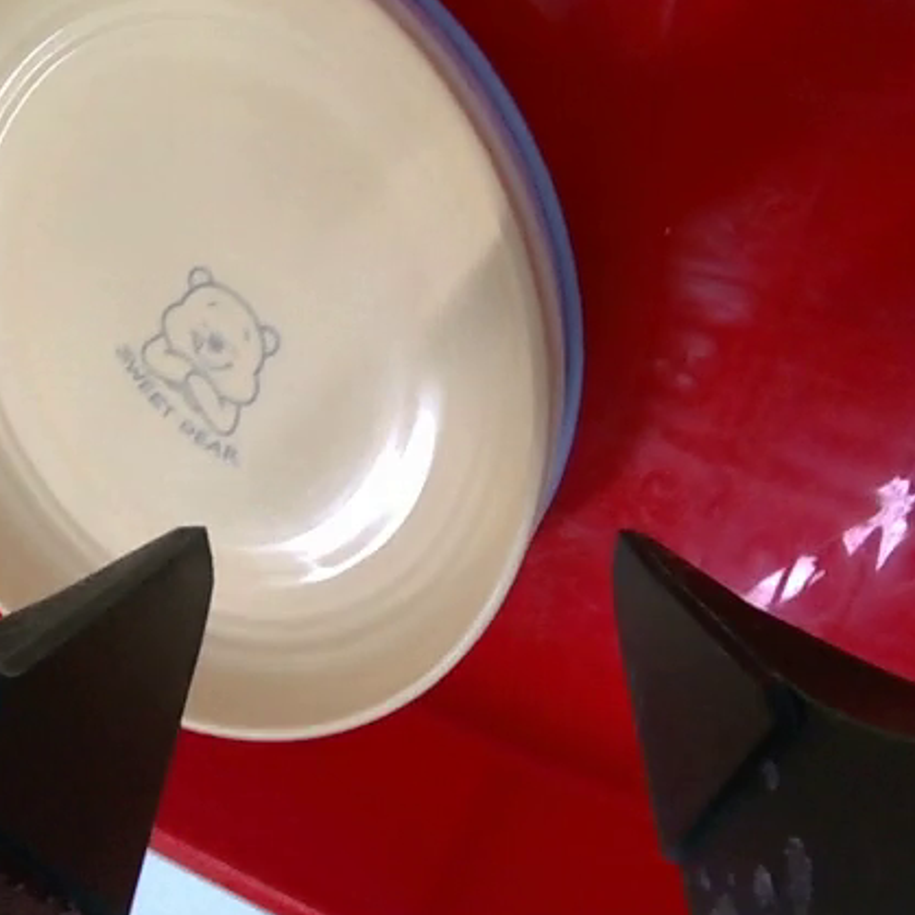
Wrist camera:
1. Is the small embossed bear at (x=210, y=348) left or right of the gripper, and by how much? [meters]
left: 0.055
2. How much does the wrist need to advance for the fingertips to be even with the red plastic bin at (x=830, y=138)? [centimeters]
7.9
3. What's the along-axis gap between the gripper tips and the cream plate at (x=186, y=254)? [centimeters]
9.3
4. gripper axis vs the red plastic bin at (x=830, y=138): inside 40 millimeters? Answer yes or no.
No.
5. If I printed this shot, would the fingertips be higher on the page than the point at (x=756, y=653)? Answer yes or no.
Yes.
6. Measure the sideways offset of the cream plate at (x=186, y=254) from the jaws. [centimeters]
left: 5.9
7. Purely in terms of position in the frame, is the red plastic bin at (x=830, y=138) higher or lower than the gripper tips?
Higher.
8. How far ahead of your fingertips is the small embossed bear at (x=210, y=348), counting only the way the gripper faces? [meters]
0.081
